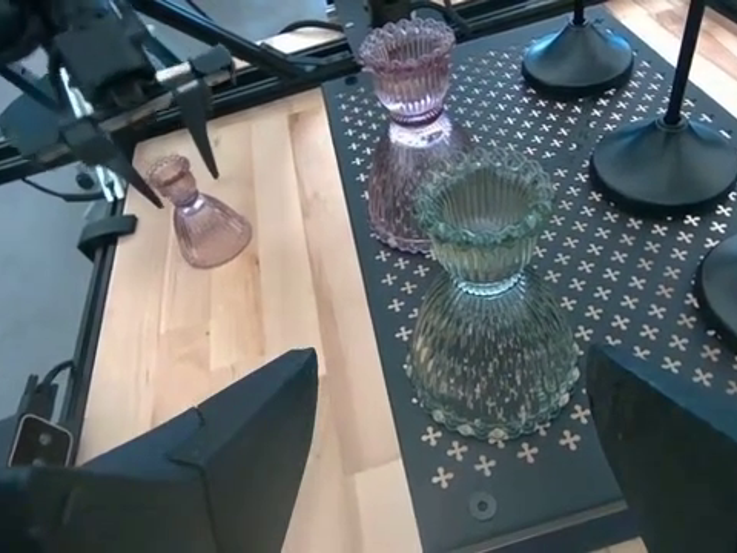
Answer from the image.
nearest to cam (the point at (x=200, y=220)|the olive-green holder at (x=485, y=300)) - the olive-green holder at (x=485, y=300)
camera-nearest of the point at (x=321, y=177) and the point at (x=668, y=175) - the point at (x=668, y=175)
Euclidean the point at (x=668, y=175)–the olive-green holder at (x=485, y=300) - 0.137 metres
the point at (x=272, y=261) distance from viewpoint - 0.467 metres
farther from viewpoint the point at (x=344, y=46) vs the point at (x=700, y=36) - the point at (x=344, y=46)
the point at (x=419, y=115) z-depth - 0.211 metres
